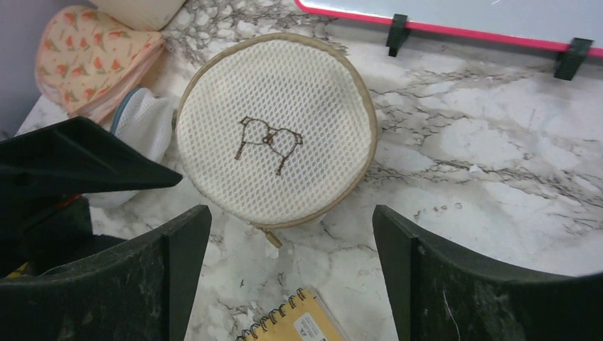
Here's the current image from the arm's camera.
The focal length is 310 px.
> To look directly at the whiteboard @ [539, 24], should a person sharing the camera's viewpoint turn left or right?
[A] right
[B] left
[A]
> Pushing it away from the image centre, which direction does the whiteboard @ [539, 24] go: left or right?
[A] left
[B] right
[B]
